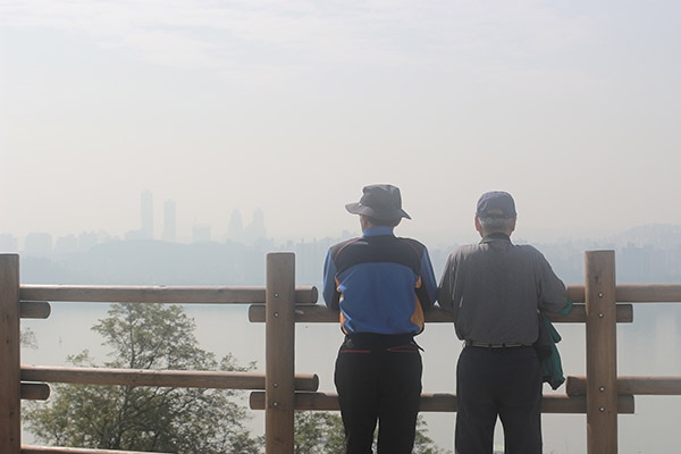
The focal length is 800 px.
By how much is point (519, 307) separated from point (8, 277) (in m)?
3.45

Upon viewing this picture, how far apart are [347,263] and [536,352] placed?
1.11 meters

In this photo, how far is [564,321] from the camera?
15.5 feet

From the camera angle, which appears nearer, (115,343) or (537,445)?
(537,445)

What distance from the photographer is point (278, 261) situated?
4984mm

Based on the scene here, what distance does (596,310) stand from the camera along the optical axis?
470 centimetres

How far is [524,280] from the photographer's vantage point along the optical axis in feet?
13.8

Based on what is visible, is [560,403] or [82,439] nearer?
[560,403]

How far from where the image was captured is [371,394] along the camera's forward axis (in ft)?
13.8

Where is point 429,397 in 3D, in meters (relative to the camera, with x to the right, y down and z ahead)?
(0.53, 1.02, 4.80)

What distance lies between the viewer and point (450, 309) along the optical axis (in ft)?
14.7

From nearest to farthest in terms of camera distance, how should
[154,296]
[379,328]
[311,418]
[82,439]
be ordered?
[379,328] < [154,296] < [82,439] < [311,418]

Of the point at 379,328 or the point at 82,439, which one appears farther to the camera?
the point at 82,439

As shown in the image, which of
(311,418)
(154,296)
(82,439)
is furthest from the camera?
(311,418)

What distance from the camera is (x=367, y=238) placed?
4.34 metres

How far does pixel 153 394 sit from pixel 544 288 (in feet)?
60.2

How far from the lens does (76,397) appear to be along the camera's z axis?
70.3ft

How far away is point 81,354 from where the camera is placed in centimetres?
2128

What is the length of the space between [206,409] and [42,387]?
59.7 ft

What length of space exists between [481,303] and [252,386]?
66.5 inches

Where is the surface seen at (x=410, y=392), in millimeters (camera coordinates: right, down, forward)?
(367, 868, 4219)

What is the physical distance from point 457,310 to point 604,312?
99 cm

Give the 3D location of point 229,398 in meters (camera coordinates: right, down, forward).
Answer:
(-3.50, 5.44, 25.42)
